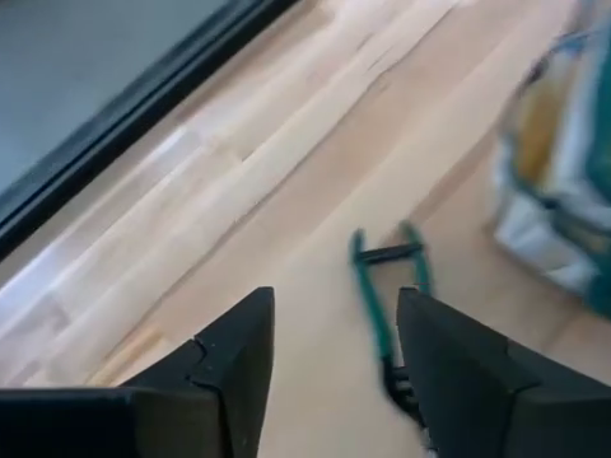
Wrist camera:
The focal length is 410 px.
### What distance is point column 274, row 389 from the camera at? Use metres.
0.272m

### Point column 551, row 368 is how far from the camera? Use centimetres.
6.5cm

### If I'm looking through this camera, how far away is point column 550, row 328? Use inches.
10.2in

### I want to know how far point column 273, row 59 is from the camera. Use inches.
15.5in

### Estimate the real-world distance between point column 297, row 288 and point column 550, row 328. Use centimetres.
16.7cm

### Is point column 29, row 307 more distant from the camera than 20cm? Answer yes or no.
yes

